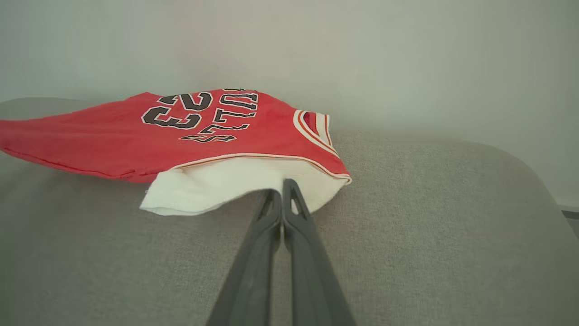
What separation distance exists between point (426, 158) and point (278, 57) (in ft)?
1.040

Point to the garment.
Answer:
[113,131]

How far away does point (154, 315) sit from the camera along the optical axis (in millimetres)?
195

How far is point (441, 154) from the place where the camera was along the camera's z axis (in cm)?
34.8

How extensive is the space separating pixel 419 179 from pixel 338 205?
0.130 meters

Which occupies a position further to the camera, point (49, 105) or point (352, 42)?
point (49, 105)

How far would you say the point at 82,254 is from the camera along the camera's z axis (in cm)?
22.6

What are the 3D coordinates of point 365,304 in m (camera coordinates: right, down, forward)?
(0.069, 0.114, 0.201)

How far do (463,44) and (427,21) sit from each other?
0.072 meters

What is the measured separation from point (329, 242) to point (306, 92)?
0.333m

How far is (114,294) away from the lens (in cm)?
20.4

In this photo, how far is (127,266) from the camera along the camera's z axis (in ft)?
0.720

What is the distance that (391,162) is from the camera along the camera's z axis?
1.071 ft

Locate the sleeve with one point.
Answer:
(217, 186)

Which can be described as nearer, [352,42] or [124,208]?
[124,208]

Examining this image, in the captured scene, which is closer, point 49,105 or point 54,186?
point 54,186

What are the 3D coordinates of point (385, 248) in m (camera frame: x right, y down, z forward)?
(0.101, 0.072, 0.235)

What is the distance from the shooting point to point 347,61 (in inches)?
15.81

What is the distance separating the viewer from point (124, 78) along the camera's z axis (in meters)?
0.523
